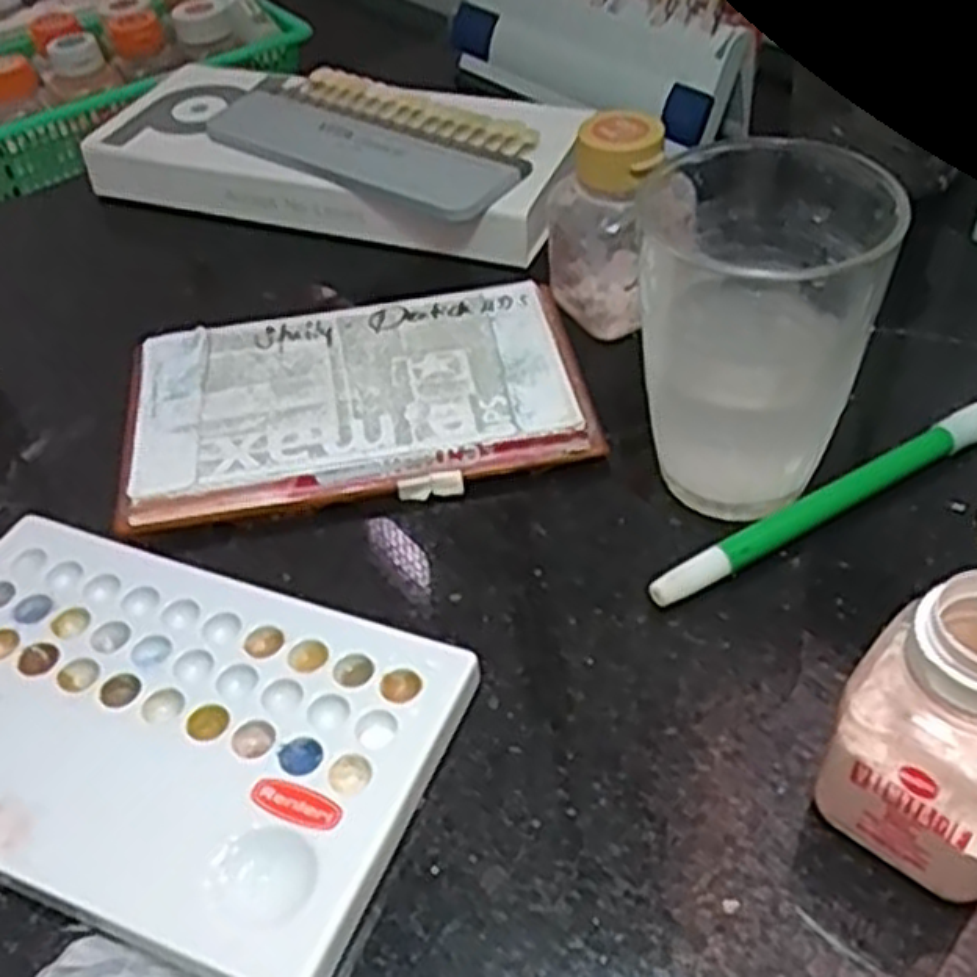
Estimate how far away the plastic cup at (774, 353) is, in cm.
29.8
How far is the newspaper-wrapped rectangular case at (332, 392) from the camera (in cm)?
35.0
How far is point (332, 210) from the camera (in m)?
0.442
